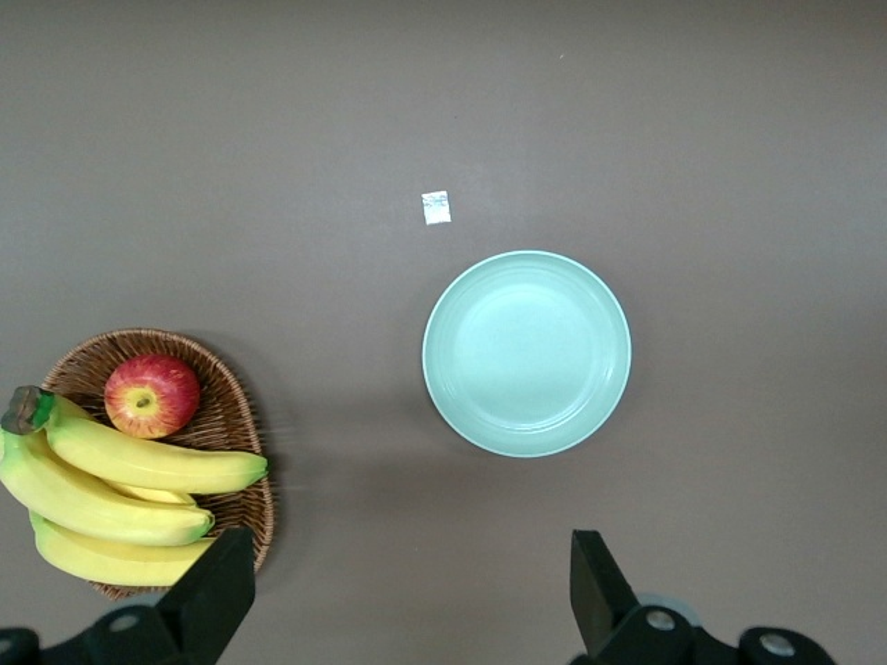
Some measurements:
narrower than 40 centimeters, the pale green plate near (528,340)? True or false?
true
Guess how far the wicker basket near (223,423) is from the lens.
51.7 centimeters
